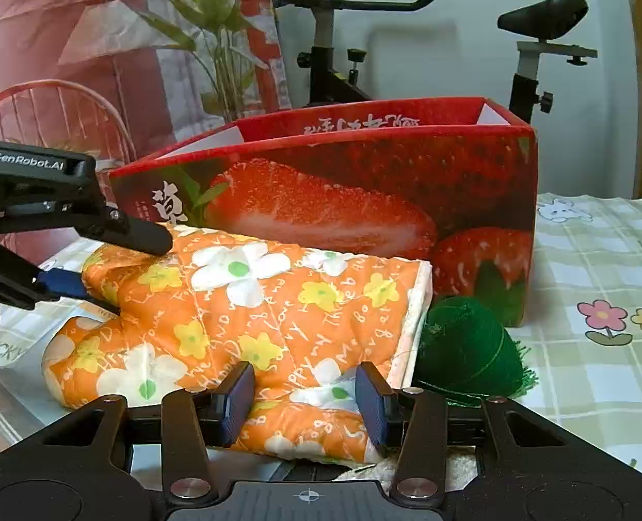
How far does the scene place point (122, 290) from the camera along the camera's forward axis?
0.183m

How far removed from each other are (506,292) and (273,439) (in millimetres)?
170

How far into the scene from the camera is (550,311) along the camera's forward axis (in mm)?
236

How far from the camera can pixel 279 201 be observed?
238 mm

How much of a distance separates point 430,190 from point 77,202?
0.591 feet

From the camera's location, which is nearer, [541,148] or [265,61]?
[265,61]

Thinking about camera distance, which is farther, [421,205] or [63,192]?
[421,205]

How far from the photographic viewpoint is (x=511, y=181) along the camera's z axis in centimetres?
18.9

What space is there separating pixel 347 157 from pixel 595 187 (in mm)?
1171

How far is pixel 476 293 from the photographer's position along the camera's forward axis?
0.227 m

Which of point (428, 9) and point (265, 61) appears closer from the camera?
point (265, 61)

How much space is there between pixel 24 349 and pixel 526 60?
1.067 meters

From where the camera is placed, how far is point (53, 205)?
0.145 metres

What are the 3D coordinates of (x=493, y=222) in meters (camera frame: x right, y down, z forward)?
(0.098, -0.023, 0.203)

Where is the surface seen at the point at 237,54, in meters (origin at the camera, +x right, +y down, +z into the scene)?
(-0.204, -0.524, 0.861)

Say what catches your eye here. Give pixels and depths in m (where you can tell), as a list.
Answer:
- green yarn ball (467,352): 0.159 m
- exercise bike (322,72): 1.052 m
- orange oven mitt (240,315): 0.155 m
- open red strawberry box (322,172): 0.221 m
- pink wire chair (48,114)

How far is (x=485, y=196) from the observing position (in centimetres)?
19.8

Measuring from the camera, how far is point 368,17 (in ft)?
3.799
